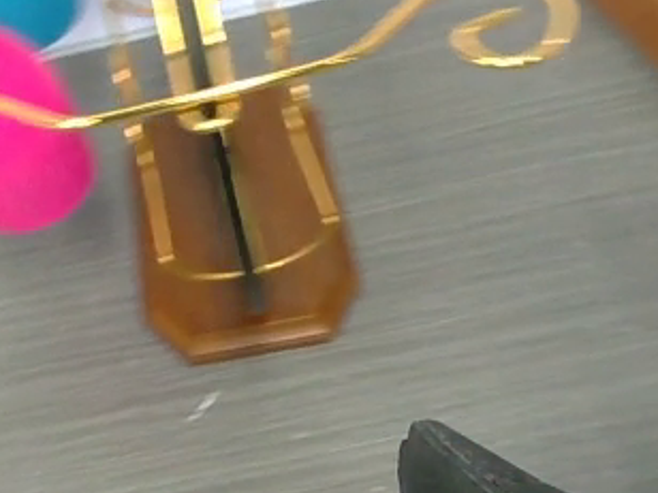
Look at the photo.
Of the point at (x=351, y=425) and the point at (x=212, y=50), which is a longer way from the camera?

the point at (x=351, y=425)

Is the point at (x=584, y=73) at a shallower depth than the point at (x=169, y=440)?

no

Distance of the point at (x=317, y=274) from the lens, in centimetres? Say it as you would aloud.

fifty-three centimetres

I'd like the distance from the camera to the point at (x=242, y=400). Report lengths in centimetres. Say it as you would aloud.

fifty centimetres

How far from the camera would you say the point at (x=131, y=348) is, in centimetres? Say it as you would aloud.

fifty-two centimetres

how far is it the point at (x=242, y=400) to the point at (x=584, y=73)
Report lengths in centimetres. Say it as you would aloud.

thirty-four centimetres

